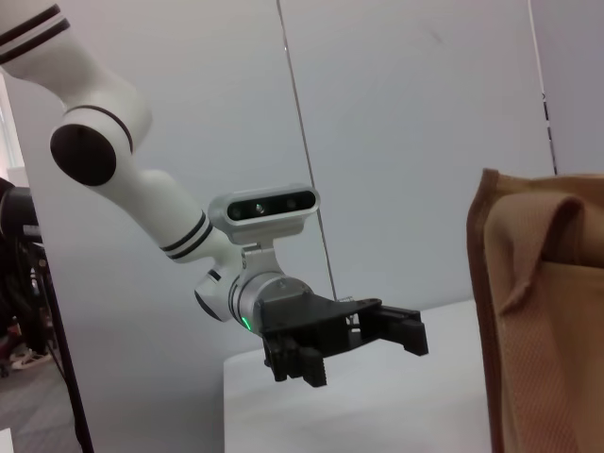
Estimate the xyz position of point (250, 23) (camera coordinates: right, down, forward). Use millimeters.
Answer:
(-87, -309, 868)

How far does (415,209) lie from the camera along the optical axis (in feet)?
3.014

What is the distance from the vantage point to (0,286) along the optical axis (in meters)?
3.264

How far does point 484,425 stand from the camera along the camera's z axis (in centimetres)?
52.9

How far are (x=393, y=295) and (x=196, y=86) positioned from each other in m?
0.448

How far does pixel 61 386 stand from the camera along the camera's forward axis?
3239 millimetres

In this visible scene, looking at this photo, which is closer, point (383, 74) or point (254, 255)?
point (254, 255)

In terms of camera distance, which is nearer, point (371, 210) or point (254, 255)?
point (254, 255)

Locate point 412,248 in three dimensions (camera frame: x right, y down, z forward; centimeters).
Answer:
(16.9, 3.4, 92.2)

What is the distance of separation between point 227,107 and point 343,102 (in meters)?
0.180

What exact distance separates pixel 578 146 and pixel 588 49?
0.147 m

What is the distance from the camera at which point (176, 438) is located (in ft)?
2.834

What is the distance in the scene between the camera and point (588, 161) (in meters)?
0.879

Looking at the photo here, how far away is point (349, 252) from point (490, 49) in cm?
39.4

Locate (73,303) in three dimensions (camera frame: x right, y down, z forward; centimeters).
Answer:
(-33.9, 10.9, 83.2)

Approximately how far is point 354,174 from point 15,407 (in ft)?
9.384

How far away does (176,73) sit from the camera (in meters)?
0.858

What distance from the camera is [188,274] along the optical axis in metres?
0.851

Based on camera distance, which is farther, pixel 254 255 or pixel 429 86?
pixel 429 86

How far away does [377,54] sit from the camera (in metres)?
0.896

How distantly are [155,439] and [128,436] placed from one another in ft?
0.126
